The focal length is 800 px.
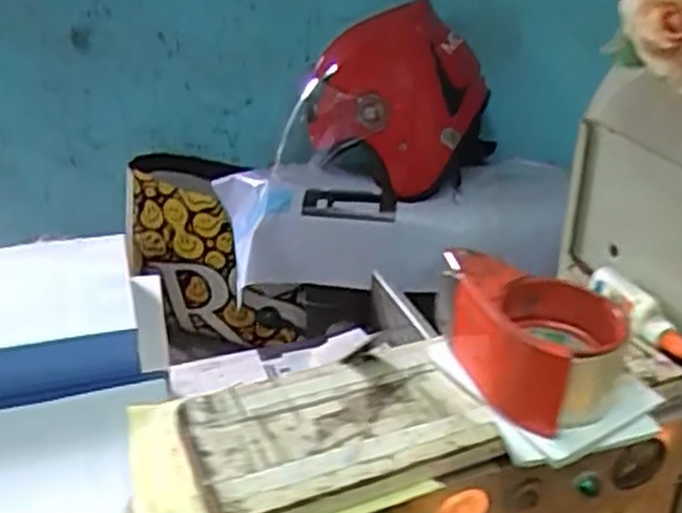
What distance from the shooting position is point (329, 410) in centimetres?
49.6

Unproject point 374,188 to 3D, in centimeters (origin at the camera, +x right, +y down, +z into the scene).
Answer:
(4.8, -9.7, 114.6)

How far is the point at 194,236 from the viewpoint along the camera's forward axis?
1.400 m

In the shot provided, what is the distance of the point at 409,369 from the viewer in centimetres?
53.1

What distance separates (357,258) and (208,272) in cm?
36.8

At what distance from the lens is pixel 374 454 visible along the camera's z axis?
464 millimetres

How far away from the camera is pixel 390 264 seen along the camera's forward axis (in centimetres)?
115.2

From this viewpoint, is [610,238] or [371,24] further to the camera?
[371,24]

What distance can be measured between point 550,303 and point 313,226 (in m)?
0.672

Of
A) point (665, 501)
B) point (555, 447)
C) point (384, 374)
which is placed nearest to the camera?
point (555, 447)

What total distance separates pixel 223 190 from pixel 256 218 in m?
0.143

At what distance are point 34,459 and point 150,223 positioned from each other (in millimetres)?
739

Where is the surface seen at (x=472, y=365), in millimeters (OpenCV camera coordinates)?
(89, 73, 539)

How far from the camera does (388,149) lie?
1105 millimetres

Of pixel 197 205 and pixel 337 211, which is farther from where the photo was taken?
pixel 197 205

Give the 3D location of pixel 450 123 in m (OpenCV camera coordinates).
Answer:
(0.151, -0.184, 1.099)

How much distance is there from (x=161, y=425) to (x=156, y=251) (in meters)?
0.992

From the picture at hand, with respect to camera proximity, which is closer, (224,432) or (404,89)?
(224,432)

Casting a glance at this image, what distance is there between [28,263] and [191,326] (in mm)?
673

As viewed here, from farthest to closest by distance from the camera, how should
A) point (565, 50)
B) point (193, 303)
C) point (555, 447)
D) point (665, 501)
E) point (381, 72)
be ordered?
1. point (193, 303)
2. point (565, 50)
3. point (381, 72)
4. point (665, 501)
5. point (555, 447)

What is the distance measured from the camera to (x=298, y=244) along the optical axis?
1.171 meters

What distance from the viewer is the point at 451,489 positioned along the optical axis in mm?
492

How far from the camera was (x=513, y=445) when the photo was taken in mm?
471
